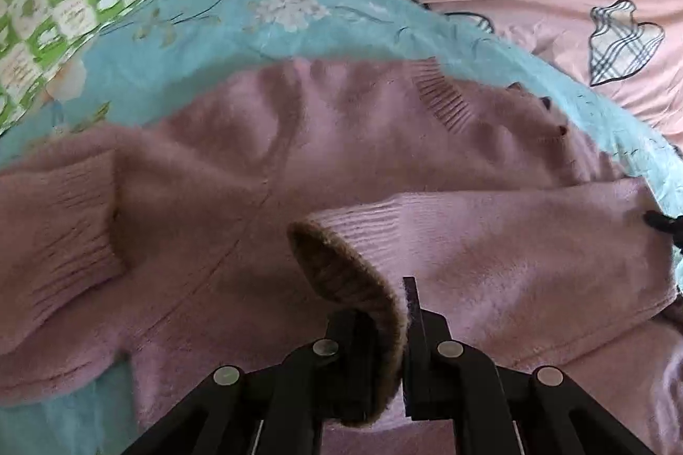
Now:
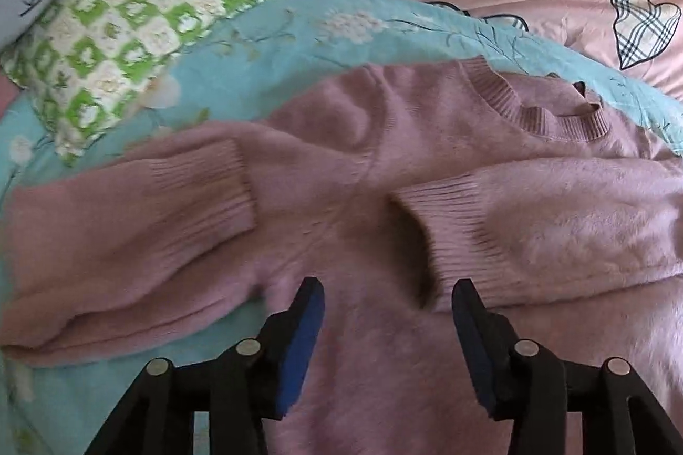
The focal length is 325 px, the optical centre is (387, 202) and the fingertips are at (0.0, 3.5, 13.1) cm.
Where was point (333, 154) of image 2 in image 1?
[226, 175]
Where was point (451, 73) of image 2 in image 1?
[393, 75]
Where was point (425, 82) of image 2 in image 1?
[360, 84]
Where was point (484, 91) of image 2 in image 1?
[432, 100]
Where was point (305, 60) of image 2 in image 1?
[226, 47]
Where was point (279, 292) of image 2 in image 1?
[148, 361]
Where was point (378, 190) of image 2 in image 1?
[274, 226]
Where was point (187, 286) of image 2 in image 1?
[61, 339]
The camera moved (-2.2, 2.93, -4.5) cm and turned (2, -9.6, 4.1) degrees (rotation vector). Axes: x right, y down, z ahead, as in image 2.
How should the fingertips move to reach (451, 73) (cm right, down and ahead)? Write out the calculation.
Same point in image 1: (393, 75)
Lens distortion: too large to triangulate
Depth ≈ 28.6 cm
Right of the camera ≈ 6.0 cm
Down from the camera ≈ -12.2 cm
Offset = (right, down, depth) - fingertips = (6.0, -12.2, 28.6) - (0.0, 3.5, 13.1) = (6.0, -15.7, 15.5) cm
Would closing now pinch that exact spot? no
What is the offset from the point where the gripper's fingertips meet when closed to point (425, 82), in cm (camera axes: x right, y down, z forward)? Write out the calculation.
Same point in image 1: (360, 84)
Lens distortion: too large to triangulate
Depth ≈ 28.2 cm
Right of the camera ≈ 3.5 cm
Down from the camera ≈ -11.0 cm
Offset = (right, down, depth) - fingertips = (3.5, -11.0, 28.2) - (0.0, 3.5, 13.1) = (3.5, -14.5, 15.1) cm
Would closing now pinch that exact spot? no
